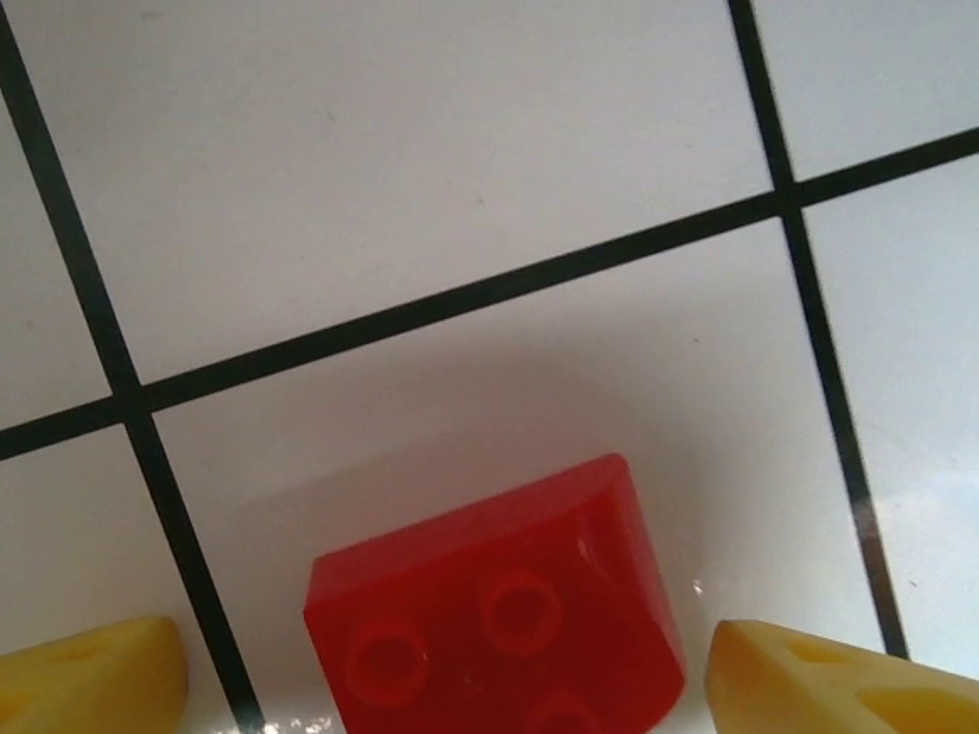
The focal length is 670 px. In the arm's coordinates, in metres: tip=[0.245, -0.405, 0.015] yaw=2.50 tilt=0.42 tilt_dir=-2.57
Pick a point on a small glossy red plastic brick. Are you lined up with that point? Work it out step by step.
Small glossy red plastic brick: pixel (498, 648)
Going straight down, the gripper lands at: (445, 651)
Gap right in the image ≈ 0.005 m
Gap up in the image ≈ 0.007 m
Image right, in the arm's axes = (cos(yaw), sin(yaw)) = (cos(2.50), sin(2.50)) = (-0.801, 0.598)
Image up, in the arm's axes = (-sin(yaw), cos(yaw)) = (-0.598, -0.801)
Move = gap right × image right + gap up × image up = 0.005 × (-0.801, 0.598) + 0.007 × (-0.598, -0.801) = (-0.008, -0.003) m
New position = tip + move = (0.245, -0.405) + (-0.008, -0.003) = (0.237, -0.408) m
Distance to move = √((-0.008)² + (-0.003)²) = 0.009 m
Lined up (within 0.02 m)? 0.009 < 0.02, so yes
